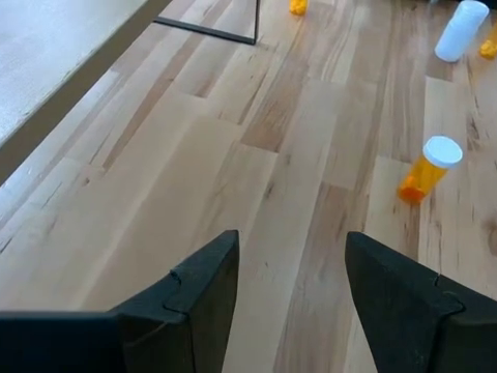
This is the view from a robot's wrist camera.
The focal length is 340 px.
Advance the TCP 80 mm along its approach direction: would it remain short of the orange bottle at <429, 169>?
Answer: yes
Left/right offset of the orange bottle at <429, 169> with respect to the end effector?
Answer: right: 112 mm
